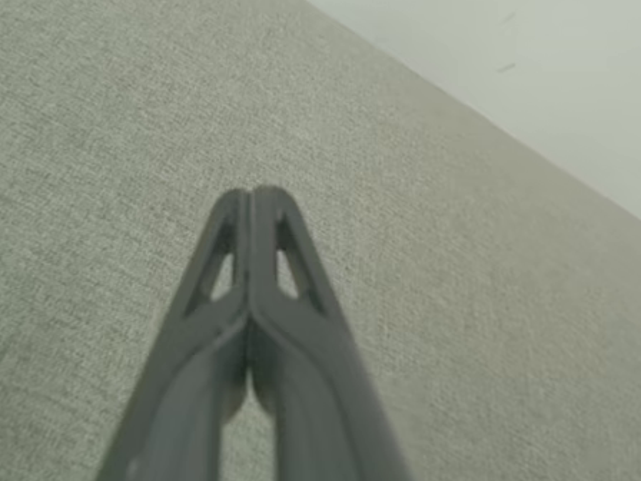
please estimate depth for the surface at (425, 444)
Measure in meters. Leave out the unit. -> 0.231
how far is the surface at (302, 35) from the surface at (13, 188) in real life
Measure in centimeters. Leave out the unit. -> 23.1
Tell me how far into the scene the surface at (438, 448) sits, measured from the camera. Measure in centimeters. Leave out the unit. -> 23.4
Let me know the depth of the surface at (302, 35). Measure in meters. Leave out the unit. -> 0.384
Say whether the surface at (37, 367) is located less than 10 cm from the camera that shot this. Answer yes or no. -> No.
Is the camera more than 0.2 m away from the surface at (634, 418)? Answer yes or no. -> Yes.
